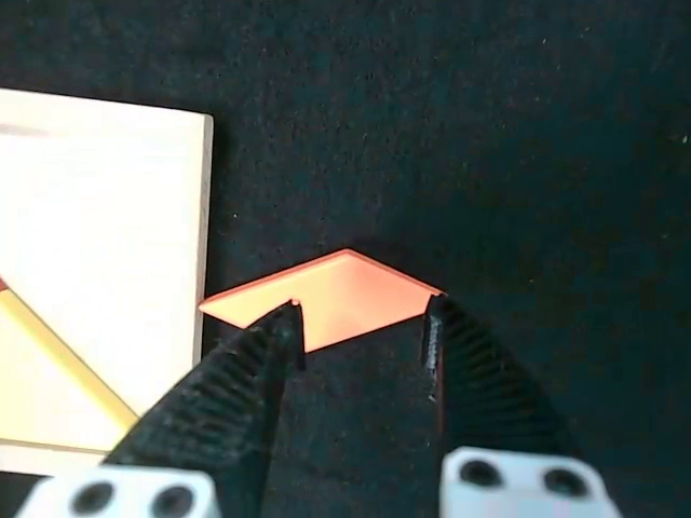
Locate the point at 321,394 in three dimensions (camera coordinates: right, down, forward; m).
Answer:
(-0.006, 0.047, 0.162)

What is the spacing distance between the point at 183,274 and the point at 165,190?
2.6 centimetres

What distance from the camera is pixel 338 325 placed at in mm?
150

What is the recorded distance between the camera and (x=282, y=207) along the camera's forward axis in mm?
147

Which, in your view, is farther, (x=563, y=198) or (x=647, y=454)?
(x=647, y=454)

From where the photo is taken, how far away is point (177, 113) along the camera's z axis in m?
0.139

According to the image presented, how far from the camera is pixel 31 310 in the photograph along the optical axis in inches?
6.09

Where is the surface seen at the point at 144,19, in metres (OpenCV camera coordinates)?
(-0.053, -0.063, 0.135)

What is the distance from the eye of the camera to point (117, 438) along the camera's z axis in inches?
6.47

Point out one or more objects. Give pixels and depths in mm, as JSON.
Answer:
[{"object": "flat orange parallelogram", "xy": [336, 283], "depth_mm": 145}]

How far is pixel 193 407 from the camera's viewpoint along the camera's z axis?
9.2 centimetres

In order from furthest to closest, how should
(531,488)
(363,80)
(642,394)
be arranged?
1. (642,394)
2. (363,80)
3. (531,488)

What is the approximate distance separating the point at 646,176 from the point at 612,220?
0.015m

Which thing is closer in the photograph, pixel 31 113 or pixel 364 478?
pixel 31 113

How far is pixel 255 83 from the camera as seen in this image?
13.9 centimetres

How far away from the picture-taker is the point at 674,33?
0.441 ft

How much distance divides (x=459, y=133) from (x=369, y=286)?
0.051m

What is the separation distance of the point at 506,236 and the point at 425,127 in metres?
0.041
